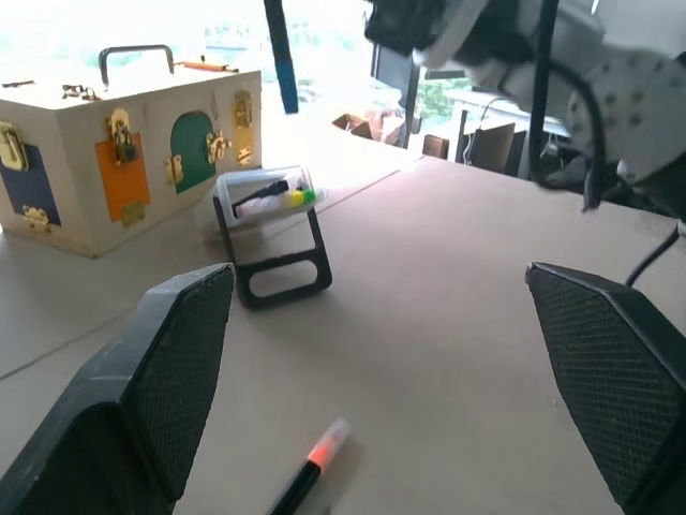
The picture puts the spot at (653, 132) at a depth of 22.8 cm.
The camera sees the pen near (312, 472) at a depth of 20.8 cm.
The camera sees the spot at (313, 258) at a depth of 34.5 cm.
